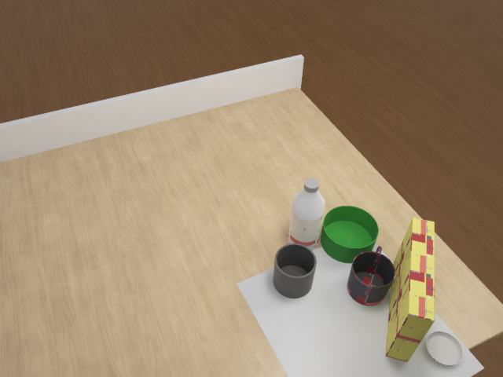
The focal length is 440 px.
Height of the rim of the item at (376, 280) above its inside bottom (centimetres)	7
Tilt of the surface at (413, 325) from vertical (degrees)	0
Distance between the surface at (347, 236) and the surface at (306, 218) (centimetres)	16
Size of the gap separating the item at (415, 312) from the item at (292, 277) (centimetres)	16
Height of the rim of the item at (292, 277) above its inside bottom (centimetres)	8
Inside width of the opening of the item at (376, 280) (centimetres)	8
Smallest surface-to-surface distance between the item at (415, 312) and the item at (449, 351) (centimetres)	3
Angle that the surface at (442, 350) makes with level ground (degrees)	0
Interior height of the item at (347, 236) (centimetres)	5
